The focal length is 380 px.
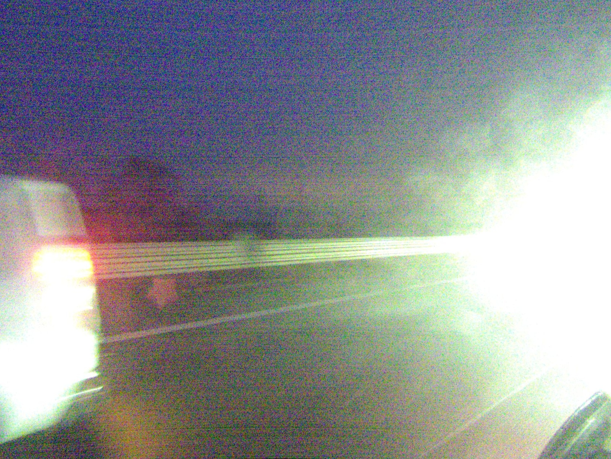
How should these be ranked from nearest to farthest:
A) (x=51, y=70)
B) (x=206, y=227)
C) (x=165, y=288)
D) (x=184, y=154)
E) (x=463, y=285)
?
(x=51, y=70) < (x=184, y=154) < (x=165, y=288) < (x=463, y=285) < (x=206, y=227)

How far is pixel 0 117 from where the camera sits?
201 centimetres

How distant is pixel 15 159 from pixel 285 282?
8.73 meters

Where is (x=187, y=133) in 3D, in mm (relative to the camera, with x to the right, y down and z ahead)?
(-858, -670, 2702)

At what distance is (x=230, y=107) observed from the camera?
1.98m

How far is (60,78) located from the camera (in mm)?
2111

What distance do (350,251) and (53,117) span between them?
11.5m

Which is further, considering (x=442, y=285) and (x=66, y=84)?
(x=442, y=285)

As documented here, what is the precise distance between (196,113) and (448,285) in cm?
874

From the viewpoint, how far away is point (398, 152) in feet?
8.93

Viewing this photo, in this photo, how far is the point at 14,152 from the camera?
2103 millimetres

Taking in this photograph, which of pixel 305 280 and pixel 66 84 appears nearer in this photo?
pixel 66 84

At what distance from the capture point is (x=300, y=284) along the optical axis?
392 inches

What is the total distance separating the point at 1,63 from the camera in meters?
1.98

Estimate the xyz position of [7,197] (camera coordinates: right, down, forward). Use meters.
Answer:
(-1.71, -0.17, 2.07)

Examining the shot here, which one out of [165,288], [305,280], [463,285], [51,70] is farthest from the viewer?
[305,280]

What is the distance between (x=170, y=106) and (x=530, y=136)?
92.3 inches

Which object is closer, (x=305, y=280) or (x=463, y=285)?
(x=463, y=285)

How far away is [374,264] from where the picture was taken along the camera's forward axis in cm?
1369

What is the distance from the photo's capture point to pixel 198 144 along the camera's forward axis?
2.34 metres

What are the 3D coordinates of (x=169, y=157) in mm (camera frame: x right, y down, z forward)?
(-966, -489, 2625)

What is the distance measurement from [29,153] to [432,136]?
2479mm

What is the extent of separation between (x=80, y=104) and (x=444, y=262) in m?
16.1
